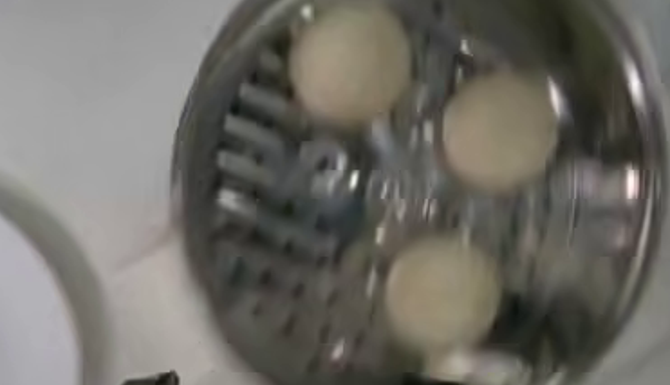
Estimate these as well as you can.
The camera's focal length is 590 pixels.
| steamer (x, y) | column 219, row 181 |
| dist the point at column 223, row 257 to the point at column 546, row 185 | 219 millimeters |
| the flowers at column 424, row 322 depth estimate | Not in the image |
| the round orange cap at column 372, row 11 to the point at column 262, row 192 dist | Can't see any round orange cap |
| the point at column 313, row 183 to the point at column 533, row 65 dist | 170 millimeters |
